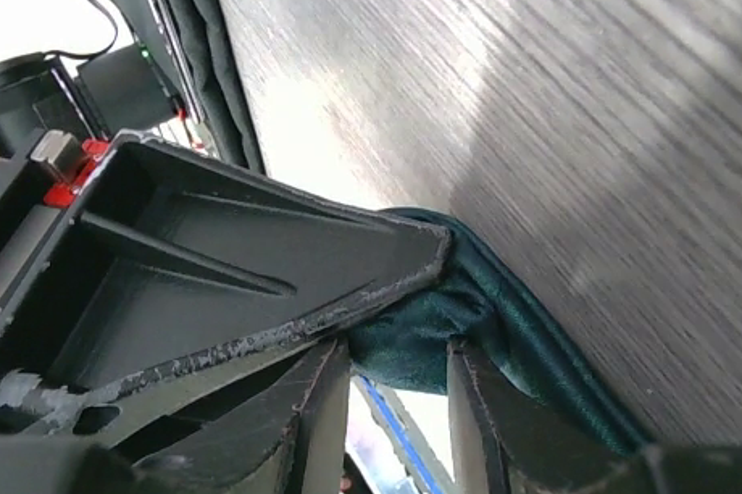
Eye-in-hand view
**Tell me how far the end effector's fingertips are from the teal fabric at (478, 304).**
around 2.4 centimeters

